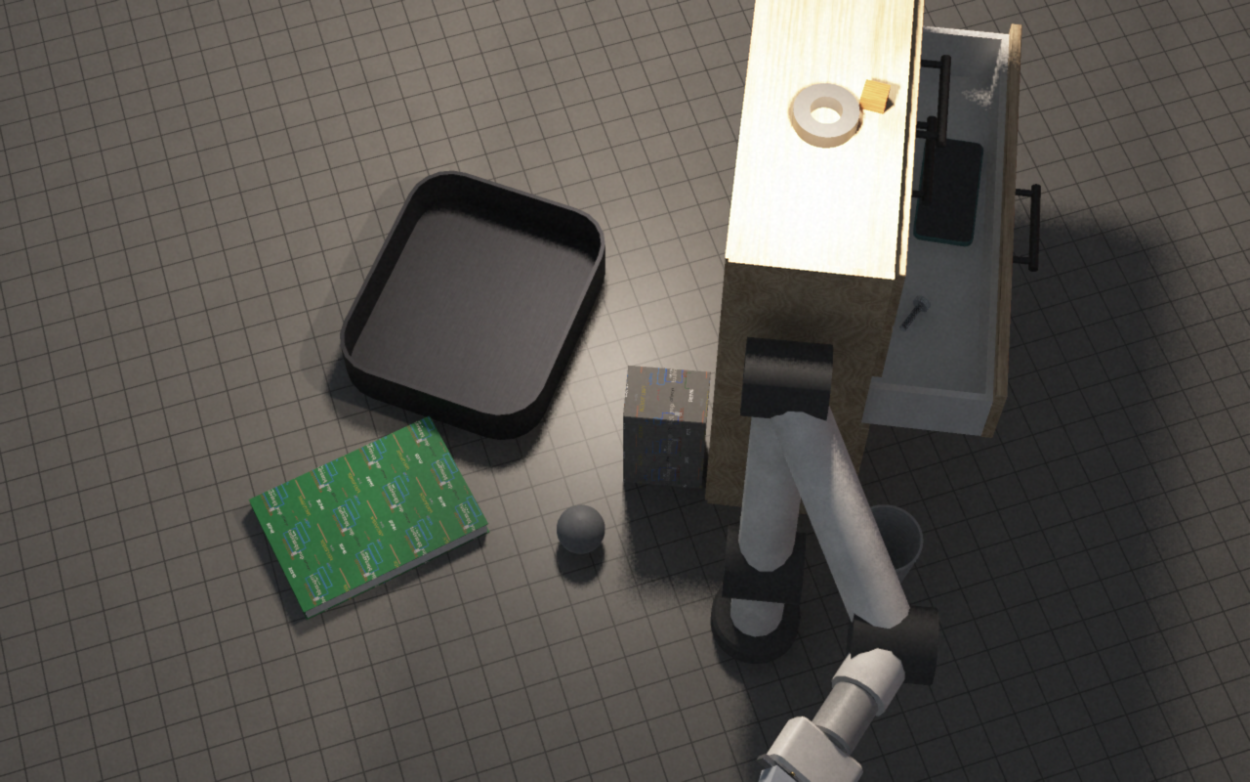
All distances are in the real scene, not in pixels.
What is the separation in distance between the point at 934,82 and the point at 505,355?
61.2cm

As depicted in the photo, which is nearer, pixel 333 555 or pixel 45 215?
pixel 333 555

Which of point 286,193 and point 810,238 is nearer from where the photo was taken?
point 810,238

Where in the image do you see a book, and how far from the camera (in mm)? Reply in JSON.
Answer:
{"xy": [368, 517], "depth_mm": 2344}

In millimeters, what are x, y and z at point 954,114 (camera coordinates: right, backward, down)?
(388, -2368, -325)

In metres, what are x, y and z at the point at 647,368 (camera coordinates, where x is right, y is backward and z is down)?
(0.026, -2.270, -0.026)

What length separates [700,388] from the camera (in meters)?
2.258

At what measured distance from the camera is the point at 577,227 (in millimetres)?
2523

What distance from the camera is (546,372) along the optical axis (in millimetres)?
2386

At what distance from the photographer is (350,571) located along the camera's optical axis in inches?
91.02

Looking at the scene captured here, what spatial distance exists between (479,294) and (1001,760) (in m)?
0.846

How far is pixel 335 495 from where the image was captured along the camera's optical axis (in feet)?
7.733

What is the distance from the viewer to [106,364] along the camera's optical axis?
246.7 centimetres

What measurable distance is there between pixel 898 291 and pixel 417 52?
998 millimetres

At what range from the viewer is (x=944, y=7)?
272.5 centimetres

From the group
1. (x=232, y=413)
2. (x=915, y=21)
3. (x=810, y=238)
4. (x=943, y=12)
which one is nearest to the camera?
(x=810, y=238)

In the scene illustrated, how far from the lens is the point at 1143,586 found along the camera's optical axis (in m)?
2.330

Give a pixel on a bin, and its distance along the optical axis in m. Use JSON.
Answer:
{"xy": [475, 304], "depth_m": 2.503}

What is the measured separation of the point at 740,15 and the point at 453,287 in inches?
22.36
